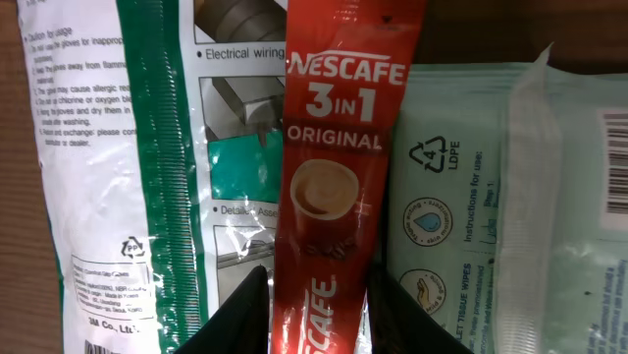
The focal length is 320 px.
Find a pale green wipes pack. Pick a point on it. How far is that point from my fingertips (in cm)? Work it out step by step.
Where the fingertips would meet: pixel (310, 292), depth ≈ 9.5 cm
Pale green wipes pack: pixel (454, 108), depth ≈ 8.2 cm
Forward = object depth - fingertip depth = 8.2 - 9.5 = -1.3 cm
Right of the fingertips ≈ 3.8 cm
Down from the fingertips ≈ -5.2 cm
Total distance = √(forward² + right² + down²) = √((-1.3)² + 3.8² + (-5.2)²) = 6.6 cm
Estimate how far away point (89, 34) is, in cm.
10.0
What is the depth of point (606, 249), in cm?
7.3
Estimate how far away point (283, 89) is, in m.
0.089
